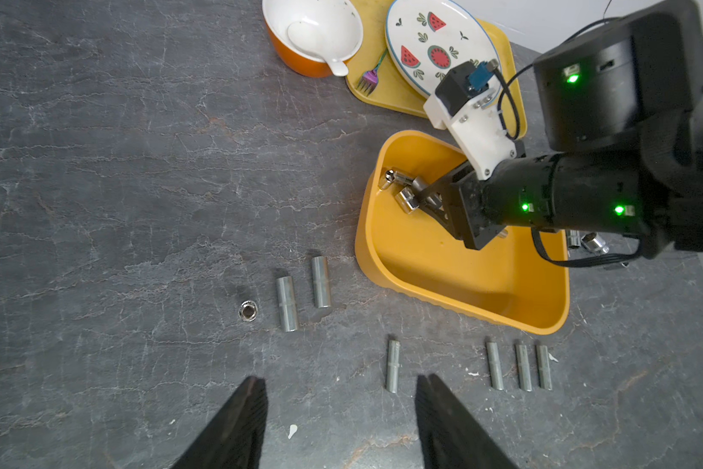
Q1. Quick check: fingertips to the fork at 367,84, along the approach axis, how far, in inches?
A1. 14in

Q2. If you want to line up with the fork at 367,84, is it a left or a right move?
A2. right

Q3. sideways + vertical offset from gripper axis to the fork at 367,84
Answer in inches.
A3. right 1in; up 3in

